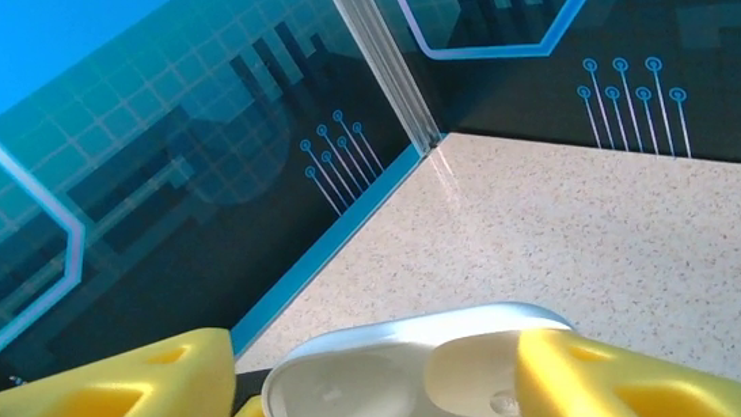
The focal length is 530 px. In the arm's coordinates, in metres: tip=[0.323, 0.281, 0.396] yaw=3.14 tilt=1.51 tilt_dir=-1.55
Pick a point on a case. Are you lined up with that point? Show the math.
Case: pixel (406, 397)
Spot straight below the gripper: (374, 355)
Offset right in the picture ≈ 0.002 m
Offset up in the picture ≈ -0.004 m
Picture right, in the arm's axes = (cos(yaw), sin(yaw)) = (cos(3.14), sin(3.14)) = (-1.000, 0.002)
Picture up, in the arm's axes = (-sin(yaw), cos(yaw)) = (-0.002, -1.000)
Move = offset right × picture right + offset up × picture up = 0.002 × (-1.000, 0.002) + (-0.004) × (-0.002, -1.000) = (-0.002, 0.004) m
Target = tip + move = (0.323, 0.281) + (-0.002, 0.004) = (0.321, 0.285) m
Length of the move = √((-0.002)² + 0.004²) = 0.004 m
Lined up (within 0.02 m)? 0.004 < 0.02, so yes
